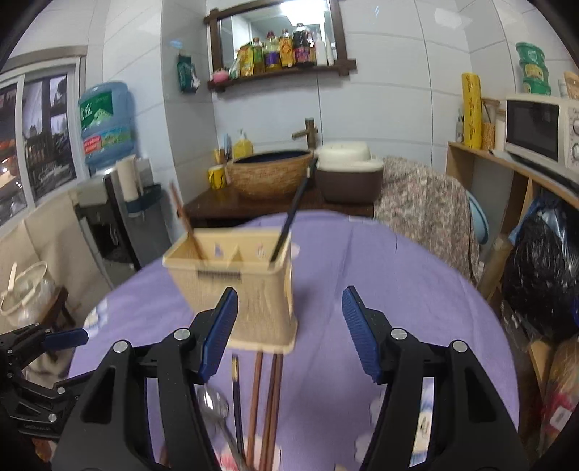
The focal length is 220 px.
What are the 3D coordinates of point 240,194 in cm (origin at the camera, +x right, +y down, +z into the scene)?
(-20.1, -16.1, 88.2)

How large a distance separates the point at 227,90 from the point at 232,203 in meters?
0.700

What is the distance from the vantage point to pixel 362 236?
0.504 metres

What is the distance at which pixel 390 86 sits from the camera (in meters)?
0.838

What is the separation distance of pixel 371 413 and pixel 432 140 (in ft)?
3.940

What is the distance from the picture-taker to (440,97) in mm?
786

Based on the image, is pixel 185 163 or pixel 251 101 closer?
pixel 185 163

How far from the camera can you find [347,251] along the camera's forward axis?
46.0 centimetres

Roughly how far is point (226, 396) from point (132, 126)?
1.133 m

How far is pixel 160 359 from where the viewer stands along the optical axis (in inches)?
2.27

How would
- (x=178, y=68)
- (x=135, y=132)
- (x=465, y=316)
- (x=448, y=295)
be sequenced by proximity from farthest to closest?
1. (x=135, y=132)
2. (x=178, y=68)
3. (x=448, y=295)
4. (x=465, y=316)

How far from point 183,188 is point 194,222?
0.542ft

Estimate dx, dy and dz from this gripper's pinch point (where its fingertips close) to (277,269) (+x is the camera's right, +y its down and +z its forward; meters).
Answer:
(-0.013, -0.004, 0.072)

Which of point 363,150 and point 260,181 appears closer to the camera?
point 363,150

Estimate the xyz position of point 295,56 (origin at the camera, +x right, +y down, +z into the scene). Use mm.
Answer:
(24, -806, 776)

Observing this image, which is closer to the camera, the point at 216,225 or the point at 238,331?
the point at 238,331

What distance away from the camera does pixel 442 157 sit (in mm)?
940

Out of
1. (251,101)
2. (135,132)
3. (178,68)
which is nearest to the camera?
(178,68)

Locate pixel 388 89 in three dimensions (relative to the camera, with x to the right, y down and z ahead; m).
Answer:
(0.486, -0.712, 0.849)

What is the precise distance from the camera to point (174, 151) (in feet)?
2.737

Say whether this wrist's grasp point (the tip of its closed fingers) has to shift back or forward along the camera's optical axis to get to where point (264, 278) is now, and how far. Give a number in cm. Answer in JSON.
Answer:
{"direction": "forward", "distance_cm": 7.6}

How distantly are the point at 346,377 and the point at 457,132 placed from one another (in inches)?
48.30

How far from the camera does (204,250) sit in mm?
285

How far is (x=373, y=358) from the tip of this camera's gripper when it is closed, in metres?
0.068

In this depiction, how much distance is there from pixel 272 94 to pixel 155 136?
616 mm

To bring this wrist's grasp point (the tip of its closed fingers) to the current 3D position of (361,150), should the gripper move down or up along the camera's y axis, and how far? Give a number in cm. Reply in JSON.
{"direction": "up", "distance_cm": 29.1}

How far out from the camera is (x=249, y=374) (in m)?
0.246
